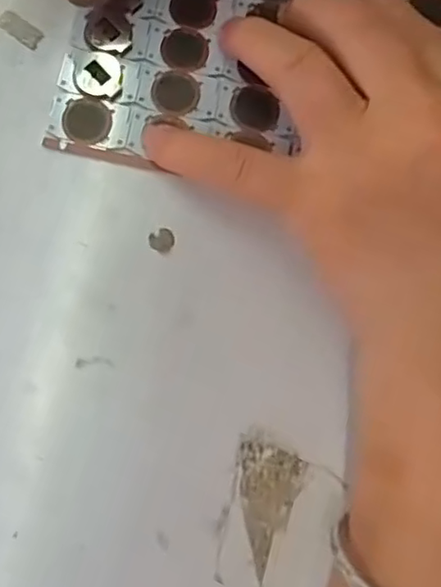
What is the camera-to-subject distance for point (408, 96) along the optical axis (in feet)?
0.610

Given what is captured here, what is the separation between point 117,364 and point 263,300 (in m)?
0.055

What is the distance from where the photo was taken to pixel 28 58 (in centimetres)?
21.8

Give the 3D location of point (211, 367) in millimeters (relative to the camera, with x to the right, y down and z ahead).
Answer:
(-4, 24, 225)

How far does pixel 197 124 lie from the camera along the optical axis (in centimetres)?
22.5

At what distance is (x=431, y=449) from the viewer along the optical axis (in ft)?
0.603

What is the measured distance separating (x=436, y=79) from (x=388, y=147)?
0.029m

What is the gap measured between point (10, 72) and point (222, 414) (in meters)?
0.145

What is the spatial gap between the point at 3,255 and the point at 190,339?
0.234 ft

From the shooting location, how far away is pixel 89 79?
215 millimetres

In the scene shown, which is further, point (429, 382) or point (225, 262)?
point (225, 262)

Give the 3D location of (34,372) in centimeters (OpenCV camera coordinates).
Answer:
(-6.3, 2.6, 21.4)

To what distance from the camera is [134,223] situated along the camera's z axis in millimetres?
221

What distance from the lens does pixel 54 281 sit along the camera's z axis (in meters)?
0.216

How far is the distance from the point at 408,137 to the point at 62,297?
0.403ft

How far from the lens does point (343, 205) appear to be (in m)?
0.188

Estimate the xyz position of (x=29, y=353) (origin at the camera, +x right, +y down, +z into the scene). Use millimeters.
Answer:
(-65, 20, 214)

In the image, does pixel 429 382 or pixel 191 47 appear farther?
pixel 191 47

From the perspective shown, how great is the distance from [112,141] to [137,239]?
37 millimetres

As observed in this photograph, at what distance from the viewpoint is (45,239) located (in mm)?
215
